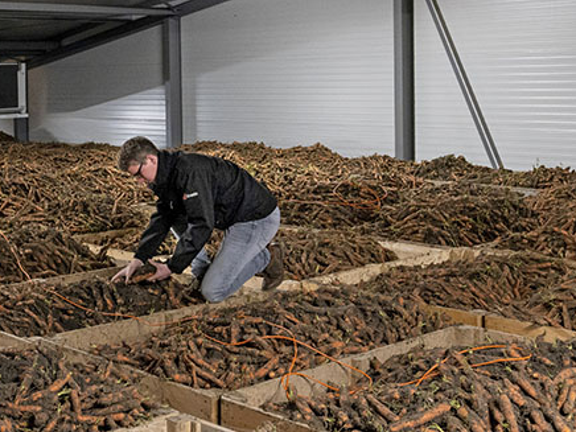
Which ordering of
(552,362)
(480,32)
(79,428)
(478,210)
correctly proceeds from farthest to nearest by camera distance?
(480,32) → (478,210) → (552,362) → (79,428)

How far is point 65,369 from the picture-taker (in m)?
4.25

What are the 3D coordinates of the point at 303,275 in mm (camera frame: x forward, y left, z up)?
(7259, -101, -426)

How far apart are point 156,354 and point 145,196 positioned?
19.6ft

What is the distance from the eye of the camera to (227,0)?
56.1ft

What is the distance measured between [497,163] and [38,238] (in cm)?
817

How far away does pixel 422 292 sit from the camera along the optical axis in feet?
20.7

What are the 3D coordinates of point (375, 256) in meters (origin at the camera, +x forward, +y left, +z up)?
(7.83, -0.66, -0.31)

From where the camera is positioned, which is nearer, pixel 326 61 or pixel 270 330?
pixel 270 330

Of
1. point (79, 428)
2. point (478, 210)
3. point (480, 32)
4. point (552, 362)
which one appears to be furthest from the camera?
point (480, 32)

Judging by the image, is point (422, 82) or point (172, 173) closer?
point (172, 173)

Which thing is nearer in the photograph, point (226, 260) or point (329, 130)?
point (226, 260)

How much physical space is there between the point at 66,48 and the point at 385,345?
51.4 feet

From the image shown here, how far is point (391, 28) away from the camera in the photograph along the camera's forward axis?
15.1 m

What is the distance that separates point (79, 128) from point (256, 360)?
16.1 metres

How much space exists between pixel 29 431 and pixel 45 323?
1965 millimetres

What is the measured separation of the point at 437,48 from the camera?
1487 centimetres

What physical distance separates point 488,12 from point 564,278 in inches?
329

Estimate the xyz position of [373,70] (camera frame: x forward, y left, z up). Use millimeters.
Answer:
(15406, -1277, 2215)

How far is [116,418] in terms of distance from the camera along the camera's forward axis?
158 inches

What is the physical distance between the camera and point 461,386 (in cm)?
447

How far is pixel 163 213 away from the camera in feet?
21.5

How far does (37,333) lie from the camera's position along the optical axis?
562cm
